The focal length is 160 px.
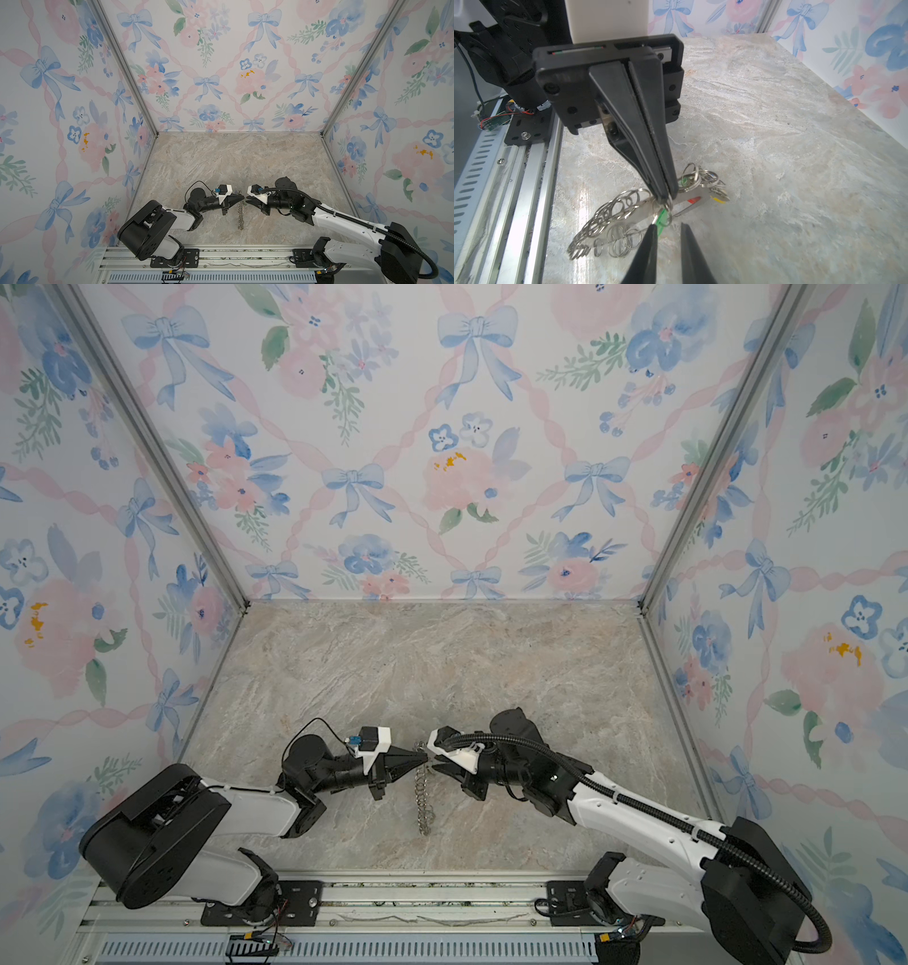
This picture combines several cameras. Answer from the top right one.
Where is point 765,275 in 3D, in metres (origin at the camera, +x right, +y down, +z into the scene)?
(0.126, 0.162, 0.207)

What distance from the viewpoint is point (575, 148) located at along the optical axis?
0.29 meters

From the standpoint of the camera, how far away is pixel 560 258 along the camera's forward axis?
0.20 metres

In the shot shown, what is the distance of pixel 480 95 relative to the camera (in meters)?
0.34

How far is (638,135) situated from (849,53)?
65.4 cm

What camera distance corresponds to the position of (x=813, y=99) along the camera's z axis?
0.42 metres

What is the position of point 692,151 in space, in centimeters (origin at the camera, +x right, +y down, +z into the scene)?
(4.4, 1.8, 30.3)

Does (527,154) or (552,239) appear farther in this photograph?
(527,154)

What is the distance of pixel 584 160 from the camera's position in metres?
0.28

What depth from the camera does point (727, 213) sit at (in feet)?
0.81

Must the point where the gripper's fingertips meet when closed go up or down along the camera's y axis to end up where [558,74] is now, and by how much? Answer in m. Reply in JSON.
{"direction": "up", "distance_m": 0.087}

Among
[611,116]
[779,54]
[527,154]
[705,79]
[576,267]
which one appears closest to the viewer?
[611,116]

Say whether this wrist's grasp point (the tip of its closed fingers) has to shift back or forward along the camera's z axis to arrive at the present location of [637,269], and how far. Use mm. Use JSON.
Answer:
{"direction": "back", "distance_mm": 32}

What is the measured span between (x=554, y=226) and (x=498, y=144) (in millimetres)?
188

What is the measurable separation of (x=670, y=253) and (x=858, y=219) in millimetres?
305

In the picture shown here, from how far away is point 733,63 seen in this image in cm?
48.8

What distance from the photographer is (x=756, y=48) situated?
557mm

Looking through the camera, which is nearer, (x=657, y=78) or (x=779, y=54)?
(x=657, y=78)

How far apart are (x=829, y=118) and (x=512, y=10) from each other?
586 millimetres

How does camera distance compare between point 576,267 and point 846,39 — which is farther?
point 846,39

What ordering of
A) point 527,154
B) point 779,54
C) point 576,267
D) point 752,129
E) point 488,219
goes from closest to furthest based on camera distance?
point 576,267 → point 488,219 → point 527,154 → point 752,129 → point 779,54

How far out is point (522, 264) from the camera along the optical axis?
0.20 meters

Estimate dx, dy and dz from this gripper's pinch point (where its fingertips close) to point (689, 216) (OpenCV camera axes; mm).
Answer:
(33, 55, 146)

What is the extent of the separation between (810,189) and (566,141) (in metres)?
0.45

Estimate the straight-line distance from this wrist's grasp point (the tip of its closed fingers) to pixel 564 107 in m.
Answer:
0.10

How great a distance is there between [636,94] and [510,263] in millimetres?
263

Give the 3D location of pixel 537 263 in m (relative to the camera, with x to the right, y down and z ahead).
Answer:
(-0.164, 0.144, 0.200)
